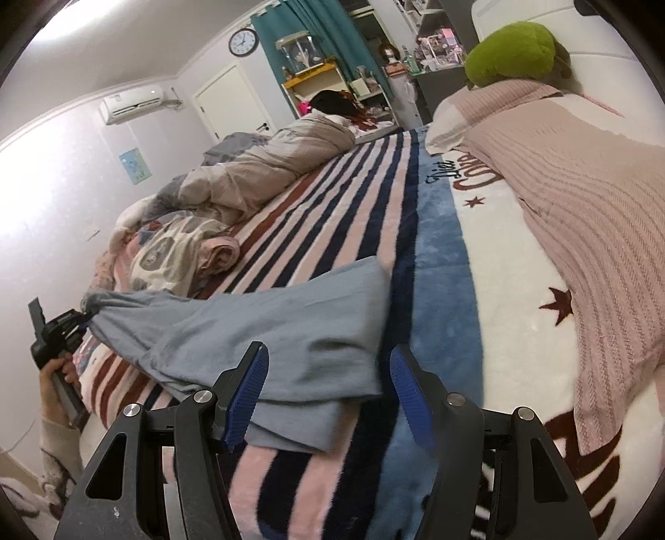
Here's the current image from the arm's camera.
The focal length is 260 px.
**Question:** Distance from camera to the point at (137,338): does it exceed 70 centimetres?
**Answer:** no

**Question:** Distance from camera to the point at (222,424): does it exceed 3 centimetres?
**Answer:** yes

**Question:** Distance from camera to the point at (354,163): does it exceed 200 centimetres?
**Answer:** no

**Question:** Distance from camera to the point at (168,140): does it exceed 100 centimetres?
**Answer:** yes

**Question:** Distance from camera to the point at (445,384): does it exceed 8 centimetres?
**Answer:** yes

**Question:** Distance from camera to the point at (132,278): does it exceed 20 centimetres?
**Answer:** yes

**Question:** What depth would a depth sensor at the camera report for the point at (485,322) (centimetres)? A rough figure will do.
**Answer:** 20 centimetres

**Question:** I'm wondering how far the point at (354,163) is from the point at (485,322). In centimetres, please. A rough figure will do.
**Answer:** 85 centimetres

